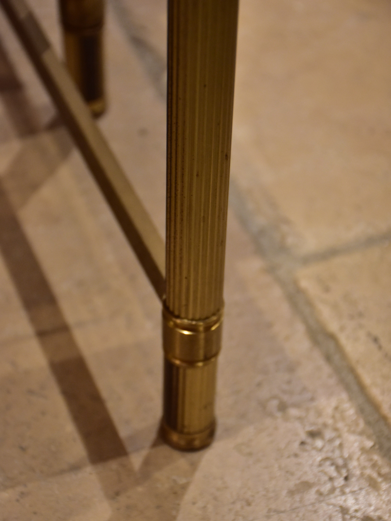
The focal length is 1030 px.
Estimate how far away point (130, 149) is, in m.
0.705
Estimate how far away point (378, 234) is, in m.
0.648
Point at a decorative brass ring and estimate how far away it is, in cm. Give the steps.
Location: (191, 337)
Edge pixels: (163, 338), (221, 336)
Size in pixels = sqrt((221 - 163)^2 + (338 - 336)^2) = 58 px
Physical size ≈ 2.7 cm
Depth = focal length * physical size / size in pixels = 1030 * 2.7 / 58 = 47.9 cm
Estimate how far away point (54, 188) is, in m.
0.671
